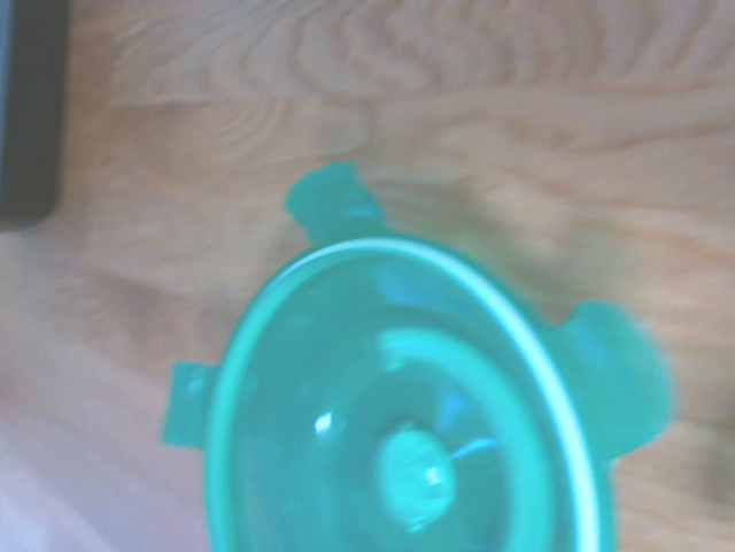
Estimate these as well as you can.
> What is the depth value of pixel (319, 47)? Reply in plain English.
In this image, the depth of pixel (319, 47) is roughly 28.2 centimeters.
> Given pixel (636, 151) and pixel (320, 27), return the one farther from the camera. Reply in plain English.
Of the pair pixel (636, 151) and pixel (320, 27), the one farther out is pixel (320, 27).
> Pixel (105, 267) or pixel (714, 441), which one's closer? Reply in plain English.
In the depth comparison of pixel (714, 441) and pixel (105, 267), the closer one is pixel (714, 441).
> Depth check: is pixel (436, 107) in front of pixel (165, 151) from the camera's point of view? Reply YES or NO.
YES
